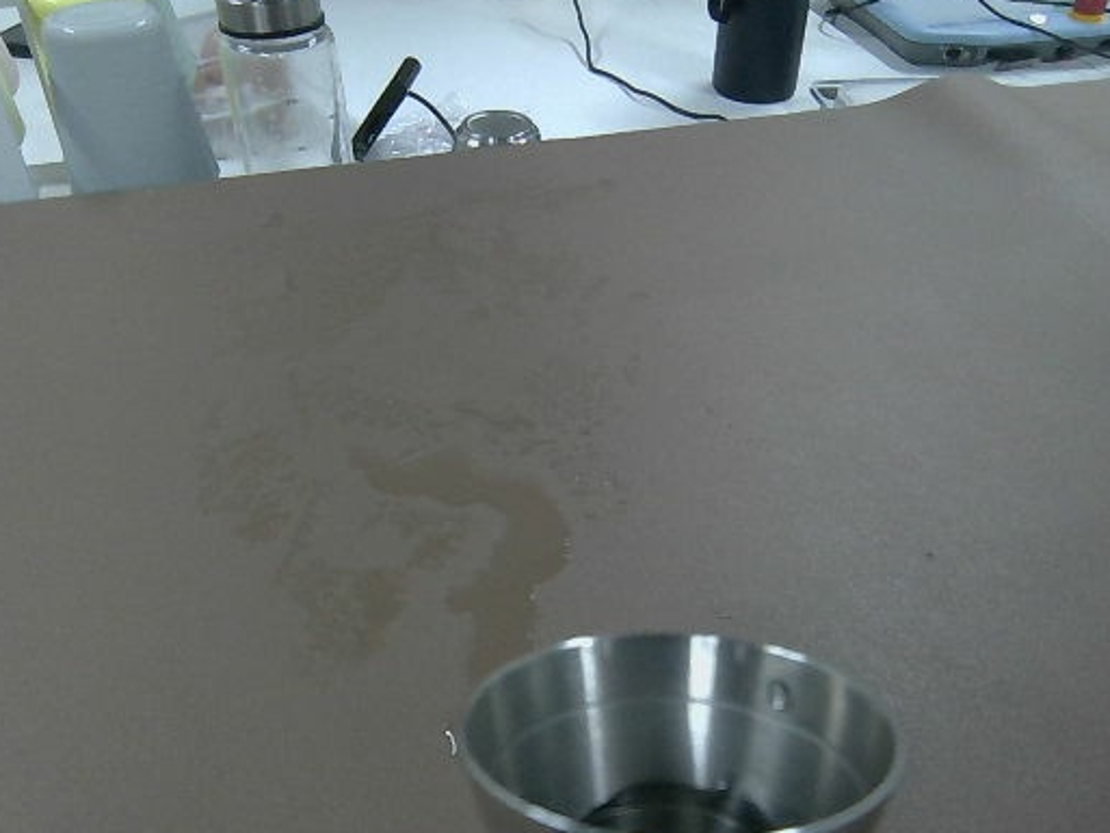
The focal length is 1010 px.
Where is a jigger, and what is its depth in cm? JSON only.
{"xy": [684, 790], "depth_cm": 19.8}
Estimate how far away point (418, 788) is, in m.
0.242
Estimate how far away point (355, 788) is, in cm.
24.2
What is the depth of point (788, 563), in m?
0.300
